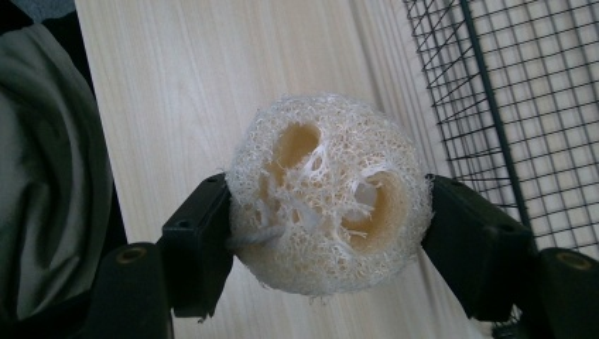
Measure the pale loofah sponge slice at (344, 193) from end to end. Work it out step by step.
Physical size: about 5.0 cm
Edge pixels: (233, 199), (430, 190)
Size in the image = sqrt((430 - 233)^2 + (199 - 190)^2) = 197 px
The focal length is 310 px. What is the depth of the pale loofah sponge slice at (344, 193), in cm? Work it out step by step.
Depth = focal length * physical size / size in the image = 310 * 5.0 / 197 = 7.9 cm
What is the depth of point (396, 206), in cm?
7.5
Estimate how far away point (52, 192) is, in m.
0.297
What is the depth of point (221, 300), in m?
0.226
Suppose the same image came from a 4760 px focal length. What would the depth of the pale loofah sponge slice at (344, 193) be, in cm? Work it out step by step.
Depth = focal length * physical size / size in the image = 4760 * 5.0 / 197 = 120.8 cm
